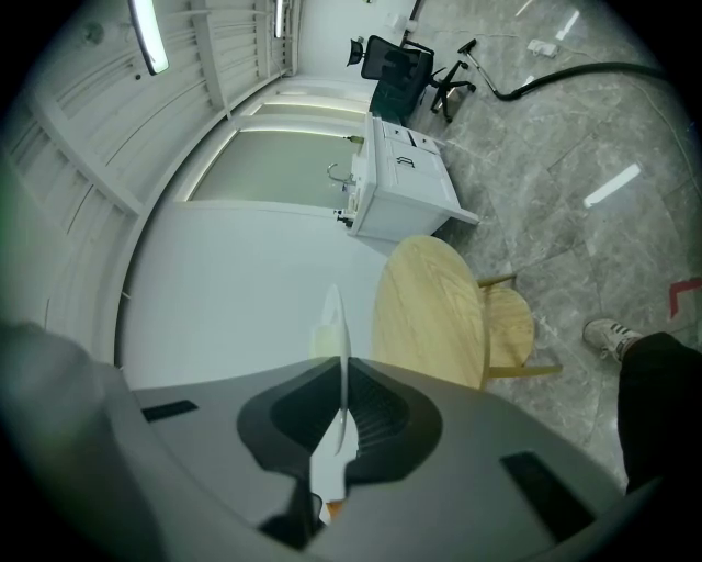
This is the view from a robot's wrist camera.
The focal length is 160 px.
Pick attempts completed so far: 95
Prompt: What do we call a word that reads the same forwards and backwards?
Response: A word that reads the same in both directions is called a palindrome.

Prompt: I'd like the distance from the camera to pixel (341, 188). Tell me briefly.
Response: Around 1400mm.

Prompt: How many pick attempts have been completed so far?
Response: 95 pick attempts

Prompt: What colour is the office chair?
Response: Black

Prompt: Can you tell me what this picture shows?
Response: A fisheye view past a gripper shows a room with a round wooden table, a white cabinet with a sink tap, an office chair and a dark hose on a marbled floor.

Prompt: Is the table near (428, 313) more distant from the camera than 170mm? (Y/N)
Response: Y.

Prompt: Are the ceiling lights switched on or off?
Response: Switched on

